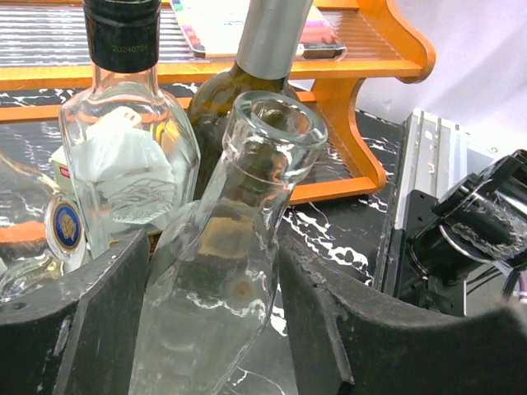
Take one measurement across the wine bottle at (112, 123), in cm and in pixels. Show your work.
True size ≈ 6.0 cm
Edge pixels: (62, 136), (180, 106)
Size in pixels = √((180 − 62)² + (136 − 106)²) = 122 px
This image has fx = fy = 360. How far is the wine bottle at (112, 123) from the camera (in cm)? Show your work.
Distance from the camera = focal length × true size ÷ size in pixels = 360 × 6.0 ÷ 122 = 17.7 cm
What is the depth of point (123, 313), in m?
0.109
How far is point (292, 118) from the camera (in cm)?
11.5
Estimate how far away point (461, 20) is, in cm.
46.6
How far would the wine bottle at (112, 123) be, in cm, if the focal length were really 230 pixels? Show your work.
Distance from the camera = focal length × true size ÷ size in pixels = 230 × 6.0 ÷ 122 = 11.3 cm
